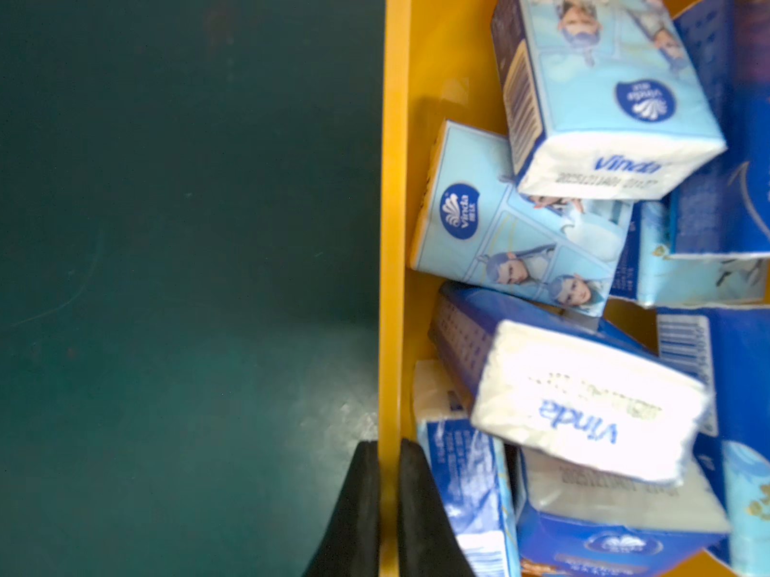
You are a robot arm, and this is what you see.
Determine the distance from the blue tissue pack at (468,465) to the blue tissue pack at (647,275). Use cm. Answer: about 9 cm
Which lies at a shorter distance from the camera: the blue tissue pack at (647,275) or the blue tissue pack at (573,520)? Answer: the blue tissue pack at (573,520)
